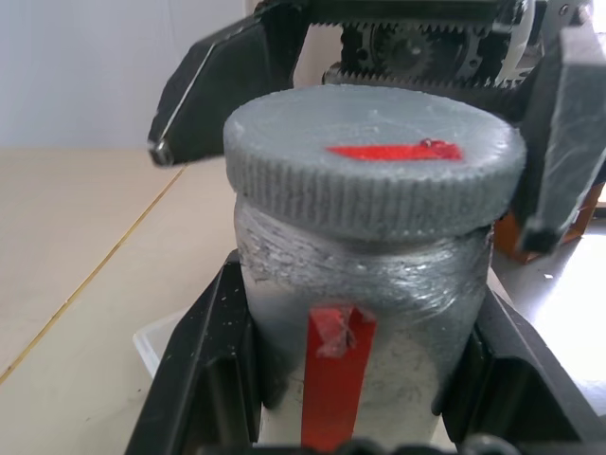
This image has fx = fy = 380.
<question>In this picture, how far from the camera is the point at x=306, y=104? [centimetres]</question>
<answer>6.7</answer>
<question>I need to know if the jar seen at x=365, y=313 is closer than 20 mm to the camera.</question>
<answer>No.</answer>
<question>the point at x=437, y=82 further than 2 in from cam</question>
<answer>Yes.</answer>
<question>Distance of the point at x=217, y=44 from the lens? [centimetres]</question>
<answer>8.0</answer>
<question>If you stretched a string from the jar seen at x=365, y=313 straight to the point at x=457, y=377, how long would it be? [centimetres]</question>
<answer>2.7</answer>
